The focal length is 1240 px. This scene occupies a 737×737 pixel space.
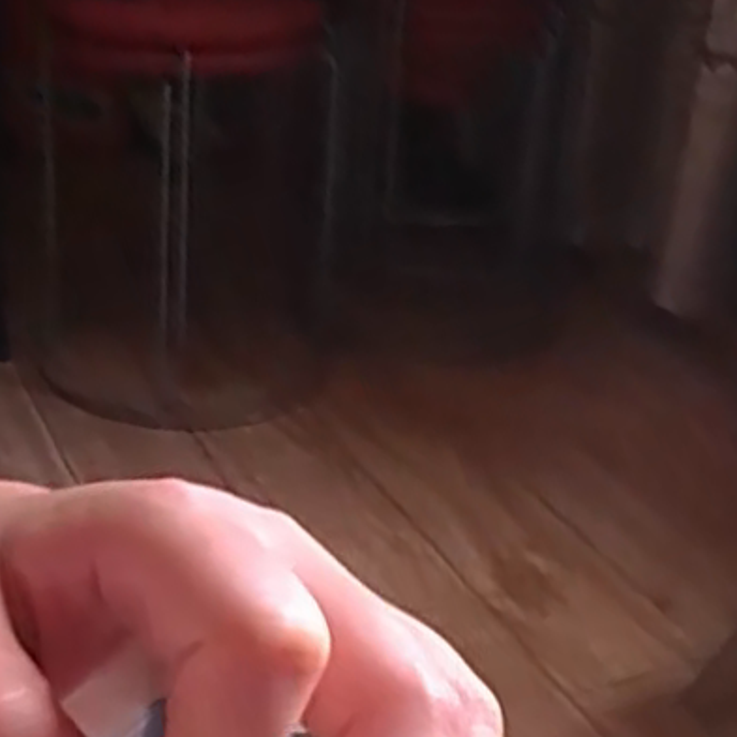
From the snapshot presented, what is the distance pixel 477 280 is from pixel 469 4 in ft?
1.08

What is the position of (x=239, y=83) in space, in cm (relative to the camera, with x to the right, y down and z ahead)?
(-21.7, -47.7, 205.1)

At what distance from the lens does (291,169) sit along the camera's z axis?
221.5 cm

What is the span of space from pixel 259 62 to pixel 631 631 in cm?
65.3

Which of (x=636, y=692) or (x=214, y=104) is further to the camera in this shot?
(x=214, y=104)

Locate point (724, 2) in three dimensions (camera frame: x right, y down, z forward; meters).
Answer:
(0.391, -0.404, 1.401)

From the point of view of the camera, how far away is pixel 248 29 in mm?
1256

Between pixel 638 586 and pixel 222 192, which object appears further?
pixel 222 192

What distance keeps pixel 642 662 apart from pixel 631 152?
0.74 m

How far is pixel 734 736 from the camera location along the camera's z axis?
98.6cm

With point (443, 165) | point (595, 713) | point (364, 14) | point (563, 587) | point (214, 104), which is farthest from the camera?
point (214, 104)

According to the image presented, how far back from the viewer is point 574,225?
5.238 feet

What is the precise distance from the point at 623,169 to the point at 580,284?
0.15 m

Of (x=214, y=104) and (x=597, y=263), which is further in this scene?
(x=214, y=104)

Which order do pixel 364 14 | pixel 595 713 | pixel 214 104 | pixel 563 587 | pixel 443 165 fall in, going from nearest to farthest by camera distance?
pixel 595 713 < pixel 563 587 < pixel 364 14 < pixel 443 165 < pixel 214 104

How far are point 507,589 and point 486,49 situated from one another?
0.65m

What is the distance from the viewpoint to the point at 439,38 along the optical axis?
1.46 meters

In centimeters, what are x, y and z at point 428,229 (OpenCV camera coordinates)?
(7.1, -16.8, 150.3)

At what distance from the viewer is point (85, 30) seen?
1246mm

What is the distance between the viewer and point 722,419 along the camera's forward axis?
4.622ft

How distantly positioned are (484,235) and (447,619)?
1.913ft

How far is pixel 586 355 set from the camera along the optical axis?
1523 millimetres

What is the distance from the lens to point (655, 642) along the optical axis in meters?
1.11
